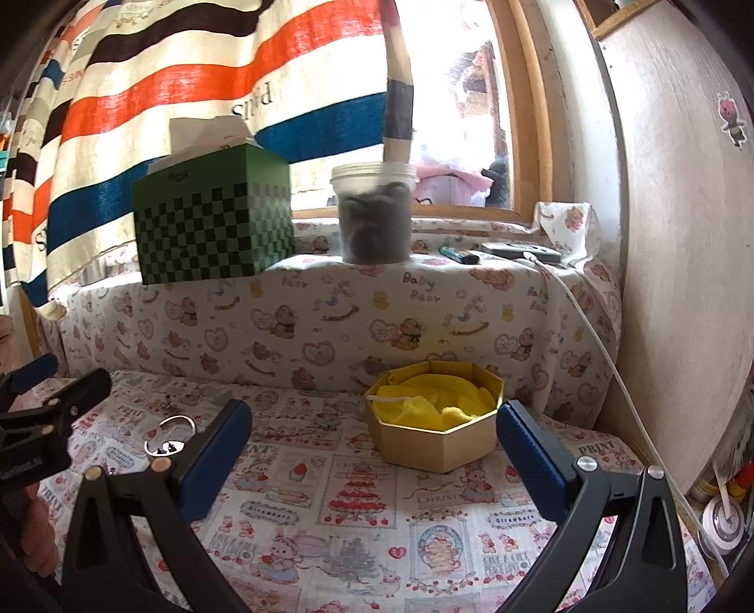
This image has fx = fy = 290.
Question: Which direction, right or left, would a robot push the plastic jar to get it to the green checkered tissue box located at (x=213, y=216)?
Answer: Left

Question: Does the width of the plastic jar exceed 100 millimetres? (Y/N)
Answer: N

